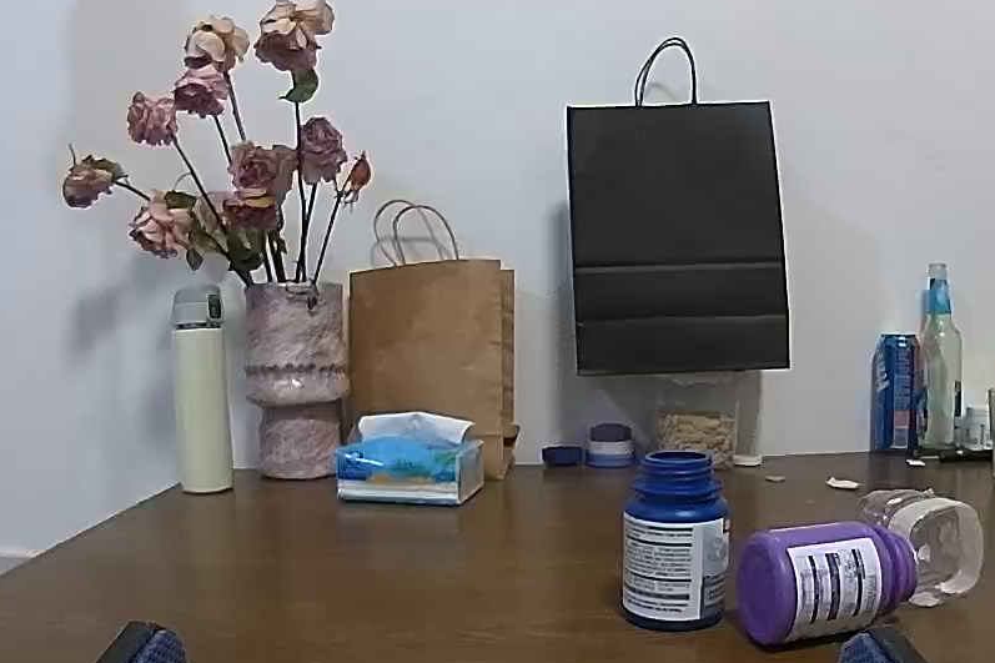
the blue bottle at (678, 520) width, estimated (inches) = 2.4
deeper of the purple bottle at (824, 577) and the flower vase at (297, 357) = flower vase
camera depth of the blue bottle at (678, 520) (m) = 0.421
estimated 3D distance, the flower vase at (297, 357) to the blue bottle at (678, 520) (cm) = 59.6
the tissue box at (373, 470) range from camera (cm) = 77.5
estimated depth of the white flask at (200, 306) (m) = 0.813
